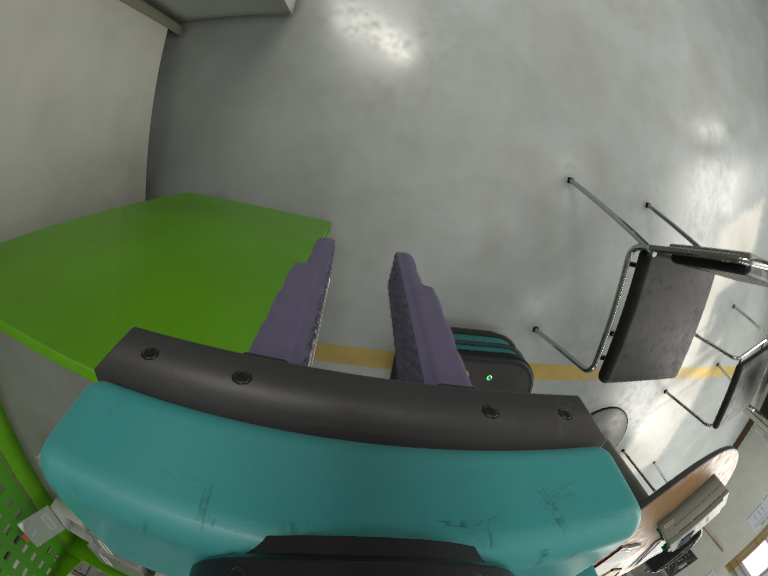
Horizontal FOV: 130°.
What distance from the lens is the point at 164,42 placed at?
771mm

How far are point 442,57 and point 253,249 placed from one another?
35.53 inches

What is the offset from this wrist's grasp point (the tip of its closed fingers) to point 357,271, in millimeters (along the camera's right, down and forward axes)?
(-79, -43, 976)

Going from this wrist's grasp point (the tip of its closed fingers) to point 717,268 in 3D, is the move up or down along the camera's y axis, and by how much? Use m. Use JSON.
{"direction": "up", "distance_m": 0.028}

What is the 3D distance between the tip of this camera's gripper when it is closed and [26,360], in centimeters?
45.6

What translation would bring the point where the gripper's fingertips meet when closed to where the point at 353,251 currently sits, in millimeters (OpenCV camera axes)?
(-91, -110, 951)

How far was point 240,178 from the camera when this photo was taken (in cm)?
104.9

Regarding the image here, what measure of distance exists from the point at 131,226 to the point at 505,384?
44.33 inches

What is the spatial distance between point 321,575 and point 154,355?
0.06 meters

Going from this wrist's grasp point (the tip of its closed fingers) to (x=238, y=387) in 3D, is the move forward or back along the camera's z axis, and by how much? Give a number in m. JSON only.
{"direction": "back", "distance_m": 0.142}

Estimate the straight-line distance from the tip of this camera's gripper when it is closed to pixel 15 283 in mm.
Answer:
413

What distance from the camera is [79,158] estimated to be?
1.924 feet

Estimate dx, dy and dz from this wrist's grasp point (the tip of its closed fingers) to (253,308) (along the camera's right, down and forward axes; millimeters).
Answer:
(-135, 39, 159)

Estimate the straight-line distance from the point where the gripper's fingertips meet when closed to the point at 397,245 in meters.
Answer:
0.96

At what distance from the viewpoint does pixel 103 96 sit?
600mm

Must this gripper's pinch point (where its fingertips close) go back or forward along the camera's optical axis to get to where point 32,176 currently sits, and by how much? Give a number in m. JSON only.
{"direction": "forward", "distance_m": 0.230}

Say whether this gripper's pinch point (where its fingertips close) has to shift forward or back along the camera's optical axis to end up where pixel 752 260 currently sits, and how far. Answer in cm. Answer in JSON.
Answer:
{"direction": "forward", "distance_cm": 18.3}

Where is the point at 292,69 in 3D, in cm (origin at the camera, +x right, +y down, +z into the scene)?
(-30.2, -72.2, 93.3)

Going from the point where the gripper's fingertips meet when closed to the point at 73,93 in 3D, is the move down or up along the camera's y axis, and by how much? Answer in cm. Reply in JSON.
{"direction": "up", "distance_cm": 46.6}

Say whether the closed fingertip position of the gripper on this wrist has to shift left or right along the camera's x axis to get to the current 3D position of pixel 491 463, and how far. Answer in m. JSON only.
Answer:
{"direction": "right", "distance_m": 0.035}
